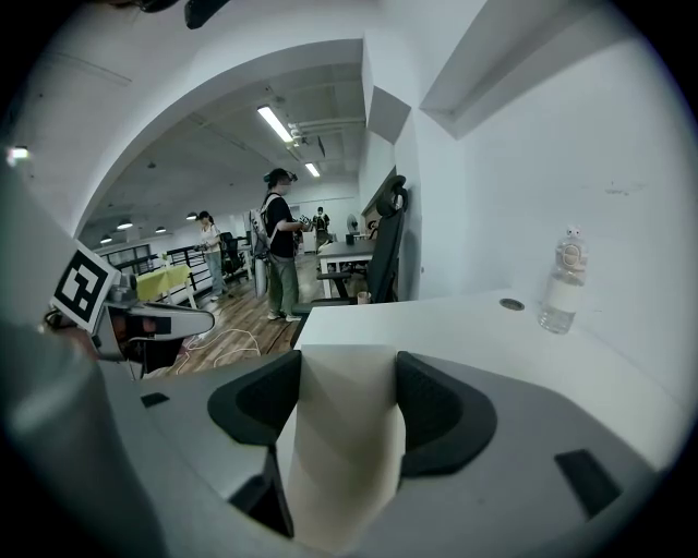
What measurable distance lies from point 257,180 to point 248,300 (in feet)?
12.327

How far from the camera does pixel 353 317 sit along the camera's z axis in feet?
1.192

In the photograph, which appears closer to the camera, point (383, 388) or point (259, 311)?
point (383, 388)

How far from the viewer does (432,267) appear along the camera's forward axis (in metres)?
0.687

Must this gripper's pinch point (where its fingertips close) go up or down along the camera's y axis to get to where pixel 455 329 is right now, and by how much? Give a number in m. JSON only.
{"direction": "down", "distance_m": 0.047}

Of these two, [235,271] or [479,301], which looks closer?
[479,301]

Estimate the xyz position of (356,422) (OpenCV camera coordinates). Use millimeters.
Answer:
(3, 79, 73)

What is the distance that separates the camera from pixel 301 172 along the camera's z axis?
14.049 feet

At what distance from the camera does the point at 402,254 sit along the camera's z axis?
94.8 centimetres

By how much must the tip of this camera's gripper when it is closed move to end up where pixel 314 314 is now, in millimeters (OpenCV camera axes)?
(-80, 35, 282)

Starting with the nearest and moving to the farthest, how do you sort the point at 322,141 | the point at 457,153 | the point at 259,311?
1. the point at 457,153
2. the point at 259,311
3. the point at 322,141

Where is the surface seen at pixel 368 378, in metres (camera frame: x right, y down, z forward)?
(0.009, 0.054, 0.080)

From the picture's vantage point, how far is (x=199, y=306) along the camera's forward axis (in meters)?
2.173

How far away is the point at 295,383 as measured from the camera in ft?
0.261

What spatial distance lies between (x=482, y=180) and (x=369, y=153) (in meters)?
2.436

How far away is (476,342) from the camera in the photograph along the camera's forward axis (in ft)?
0.777

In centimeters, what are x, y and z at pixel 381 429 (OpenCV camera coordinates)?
(1.7, 8.6, 7.3)

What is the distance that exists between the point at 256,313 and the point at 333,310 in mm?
2039

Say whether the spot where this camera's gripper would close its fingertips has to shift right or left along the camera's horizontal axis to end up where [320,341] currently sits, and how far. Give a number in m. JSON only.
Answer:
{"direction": "left", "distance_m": 0.049}

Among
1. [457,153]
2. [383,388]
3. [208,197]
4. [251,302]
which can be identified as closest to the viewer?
[383,388]

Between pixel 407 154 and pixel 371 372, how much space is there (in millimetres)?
927

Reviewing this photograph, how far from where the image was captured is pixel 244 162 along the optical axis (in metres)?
3.600

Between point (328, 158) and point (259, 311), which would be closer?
point (259, 311)

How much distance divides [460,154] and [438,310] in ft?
2.169

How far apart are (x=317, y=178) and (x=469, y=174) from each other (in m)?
4.785

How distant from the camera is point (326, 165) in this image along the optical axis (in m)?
4.178

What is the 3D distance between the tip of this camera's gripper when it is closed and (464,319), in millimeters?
319
